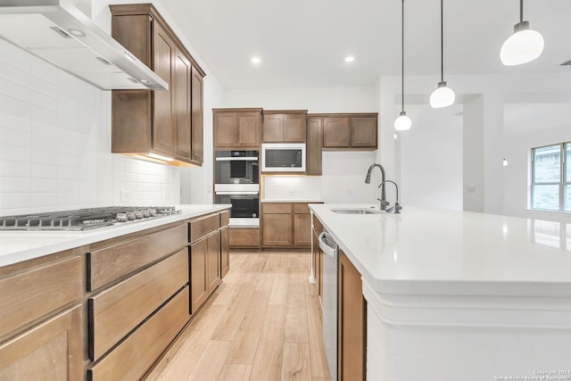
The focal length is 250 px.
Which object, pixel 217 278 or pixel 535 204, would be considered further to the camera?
pixel 535 204

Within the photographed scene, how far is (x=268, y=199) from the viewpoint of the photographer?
4.40m

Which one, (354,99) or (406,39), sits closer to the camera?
(406,39)

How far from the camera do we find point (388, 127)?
4.09m

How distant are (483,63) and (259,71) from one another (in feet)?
11.2

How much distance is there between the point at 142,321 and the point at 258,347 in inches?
29.6

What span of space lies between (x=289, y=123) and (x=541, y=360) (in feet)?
13.2

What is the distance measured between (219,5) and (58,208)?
2.40 metres

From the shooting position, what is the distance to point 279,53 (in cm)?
342

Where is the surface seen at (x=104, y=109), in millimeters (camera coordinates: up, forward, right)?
(602, 1820, -1339)

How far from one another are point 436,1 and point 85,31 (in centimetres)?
304

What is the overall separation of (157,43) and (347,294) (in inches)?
84.4

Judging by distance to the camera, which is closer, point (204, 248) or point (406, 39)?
point (204, 248)

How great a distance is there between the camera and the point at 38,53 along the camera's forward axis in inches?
48.6

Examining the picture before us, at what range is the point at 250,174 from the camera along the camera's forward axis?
400cm

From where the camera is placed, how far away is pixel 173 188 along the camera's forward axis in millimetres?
2756

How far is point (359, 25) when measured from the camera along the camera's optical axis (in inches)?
113

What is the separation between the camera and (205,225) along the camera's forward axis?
6.81ft

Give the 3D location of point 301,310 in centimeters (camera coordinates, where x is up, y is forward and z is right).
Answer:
(-102, 211, 13)

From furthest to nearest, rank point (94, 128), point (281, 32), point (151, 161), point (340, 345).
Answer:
point (281, 32) > point (151, 161) > point (94, 128) > point (340, 345)

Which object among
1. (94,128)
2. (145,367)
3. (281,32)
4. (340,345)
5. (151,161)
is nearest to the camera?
(340,345)

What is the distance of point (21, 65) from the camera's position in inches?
50.1

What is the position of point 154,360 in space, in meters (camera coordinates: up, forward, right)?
(-0.94, 1.36, -0.72)
